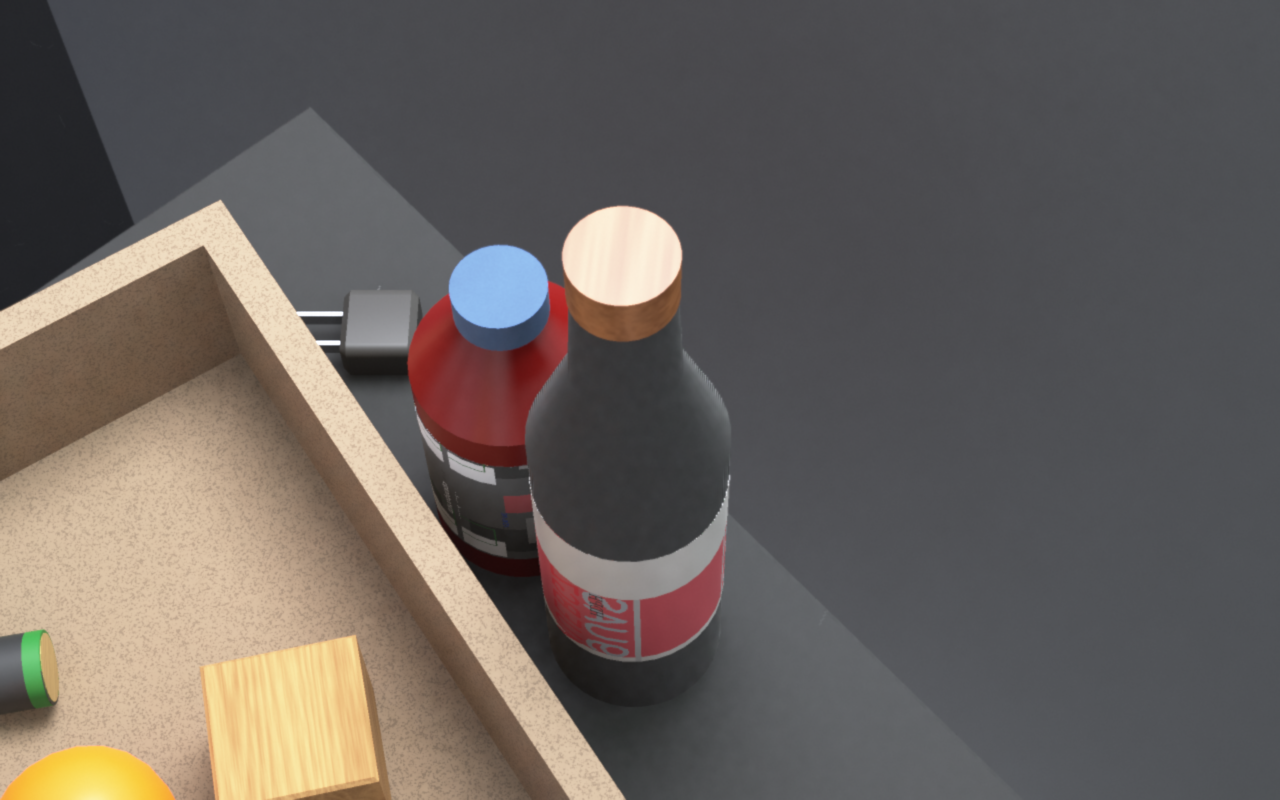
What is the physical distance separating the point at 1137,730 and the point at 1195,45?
2.112 ft

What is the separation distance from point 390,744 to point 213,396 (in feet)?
0.51

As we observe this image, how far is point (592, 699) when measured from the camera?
706mm

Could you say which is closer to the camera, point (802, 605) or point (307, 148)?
point (802, 605)

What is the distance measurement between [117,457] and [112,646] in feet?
0.24

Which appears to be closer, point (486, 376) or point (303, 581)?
point (486, 376)

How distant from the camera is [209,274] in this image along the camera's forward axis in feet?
2.38

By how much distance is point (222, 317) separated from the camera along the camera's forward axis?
0.75 metres

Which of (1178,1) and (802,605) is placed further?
(1178,1)

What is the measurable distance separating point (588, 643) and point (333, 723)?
0.09 metres

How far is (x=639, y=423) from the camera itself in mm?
560

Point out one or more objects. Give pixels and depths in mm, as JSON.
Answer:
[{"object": "bottle", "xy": [487, 400], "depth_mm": 639}]

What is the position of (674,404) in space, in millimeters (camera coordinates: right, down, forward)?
(9, 1, 563)

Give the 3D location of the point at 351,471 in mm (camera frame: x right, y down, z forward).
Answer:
(-94, 23, 669)

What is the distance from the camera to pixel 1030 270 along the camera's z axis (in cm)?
168.6

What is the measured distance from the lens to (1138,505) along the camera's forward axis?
157.8 cm

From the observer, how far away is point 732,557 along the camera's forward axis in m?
0.73

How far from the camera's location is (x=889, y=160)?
1.74 meters
